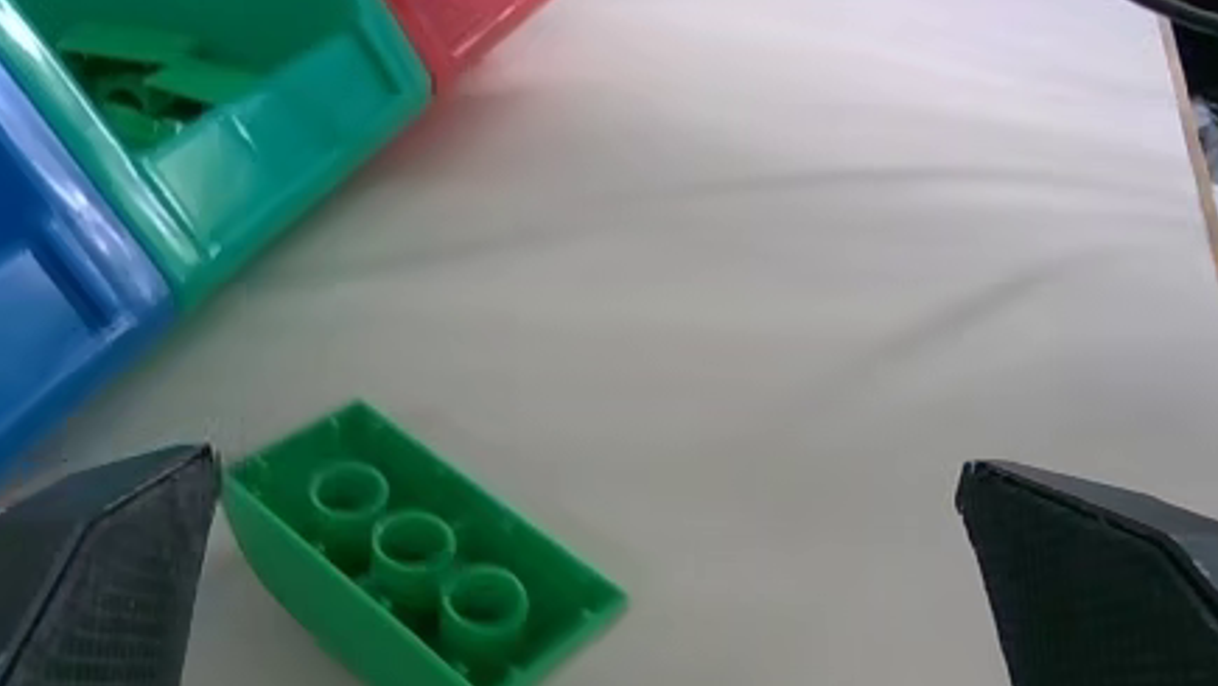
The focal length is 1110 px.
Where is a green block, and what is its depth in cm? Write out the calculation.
Pixel: (407, 569)
Edge pixels: (332, 651), (472, 484)
Size in pixels = √((472 - 332)² + (651 - 484)²) = 218 px
Real size ≈ 3.5 cm
Distance from the camera = focal length · real size / size in pixels = 1110 · 3.5 / 218 = 17.8 cm
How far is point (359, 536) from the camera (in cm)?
17.4
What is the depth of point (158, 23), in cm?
31.2
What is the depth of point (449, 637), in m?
0.162
